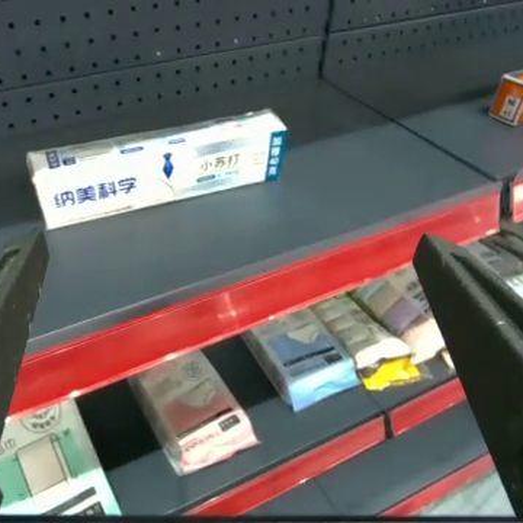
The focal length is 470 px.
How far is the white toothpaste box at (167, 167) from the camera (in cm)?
41.7
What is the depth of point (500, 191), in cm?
44.9
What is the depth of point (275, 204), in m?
0.434
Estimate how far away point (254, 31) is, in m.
0.597
